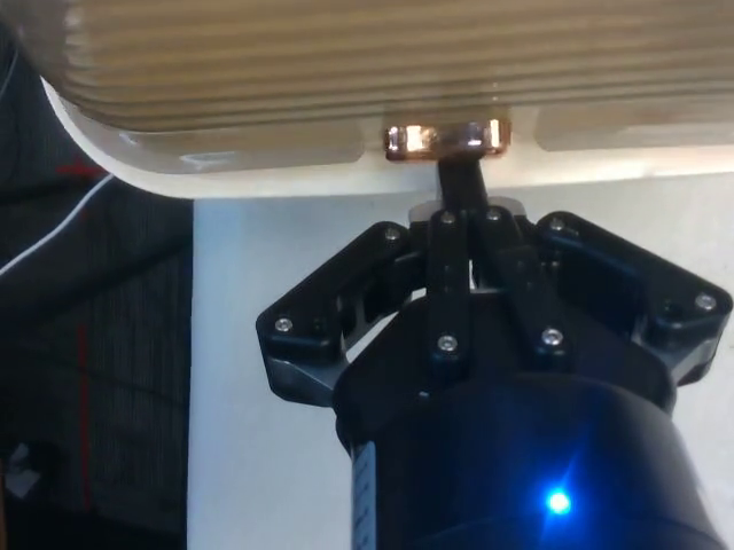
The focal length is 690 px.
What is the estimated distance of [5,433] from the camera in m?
1.574

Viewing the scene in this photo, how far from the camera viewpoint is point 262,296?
1.628 ft

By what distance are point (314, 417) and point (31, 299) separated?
32.6cm

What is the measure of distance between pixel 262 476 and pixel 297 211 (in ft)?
0.692

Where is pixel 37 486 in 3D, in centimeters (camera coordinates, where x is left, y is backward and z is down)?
(75.5, -160.2, 45.4)

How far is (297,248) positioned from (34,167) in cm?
108.6

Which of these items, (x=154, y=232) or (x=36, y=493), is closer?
(x=154, y=232)

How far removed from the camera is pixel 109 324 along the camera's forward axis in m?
1.443

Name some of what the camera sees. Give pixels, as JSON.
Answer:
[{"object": "copper handle", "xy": [449, 139]}]

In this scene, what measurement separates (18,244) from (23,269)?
56mm

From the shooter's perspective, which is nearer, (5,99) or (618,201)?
(618,201)

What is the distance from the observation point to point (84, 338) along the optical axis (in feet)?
4.804

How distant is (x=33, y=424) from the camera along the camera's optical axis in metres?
1.552

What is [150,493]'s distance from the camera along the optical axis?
1542 mm

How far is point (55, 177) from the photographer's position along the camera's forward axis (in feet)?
4.449

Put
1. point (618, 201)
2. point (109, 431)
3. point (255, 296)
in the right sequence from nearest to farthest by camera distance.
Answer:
point (618, 201) → point (255, 296) → point (109, 431)

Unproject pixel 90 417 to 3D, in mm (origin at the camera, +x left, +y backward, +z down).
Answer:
(603, -1518, 282)

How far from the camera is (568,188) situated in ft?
1.428
